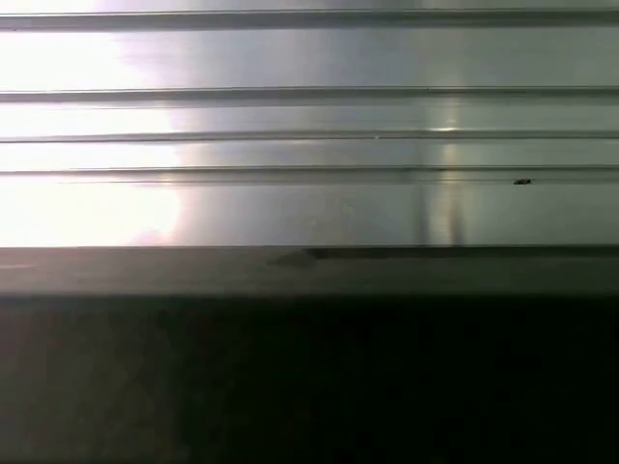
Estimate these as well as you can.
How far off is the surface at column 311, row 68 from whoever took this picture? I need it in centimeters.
It's about 20.2 centimeters away.
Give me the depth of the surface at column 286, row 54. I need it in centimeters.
Roughly 20.0 centimeters.
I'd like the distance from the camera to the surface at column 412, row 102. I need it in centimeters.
The surface at column 412, row 102 sits about 21.1 centimeters away.
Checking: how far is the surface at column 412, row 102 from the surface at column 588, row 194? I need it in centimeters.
Best guess: 11.9 centimeters.
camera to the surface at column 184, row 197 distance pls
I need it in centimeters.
Estimated at 22.4 centimeters.
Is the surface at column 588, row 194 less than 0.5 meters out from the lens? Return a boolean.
true
